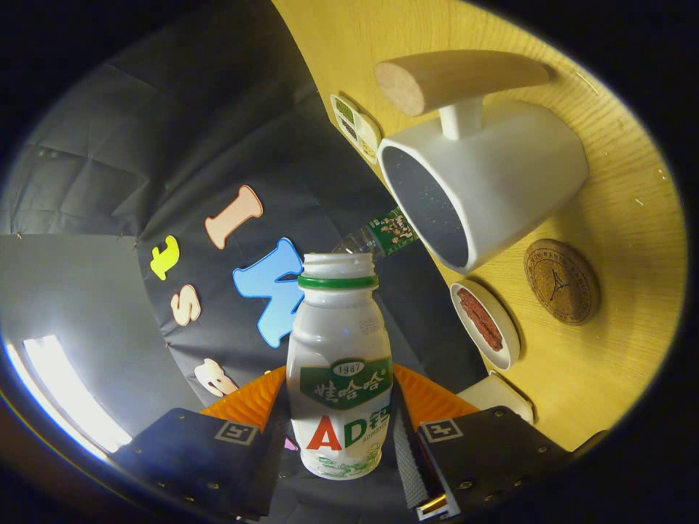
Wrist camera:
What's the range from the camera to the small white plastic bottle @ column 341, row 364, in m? 0.096 m, roughly.
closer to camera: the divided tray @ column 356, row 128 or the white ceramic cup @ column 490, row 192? The white ceramic cup, it seems.
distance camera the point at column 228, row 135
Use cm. It's 74.8 cm away.
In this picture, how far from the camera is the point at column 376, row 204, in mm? Looks like 747 mm.
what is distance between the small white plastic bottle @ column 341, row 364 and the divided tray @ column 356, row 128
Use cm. approx 44.2 cm
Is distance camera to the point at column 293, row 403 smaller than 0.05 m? nope
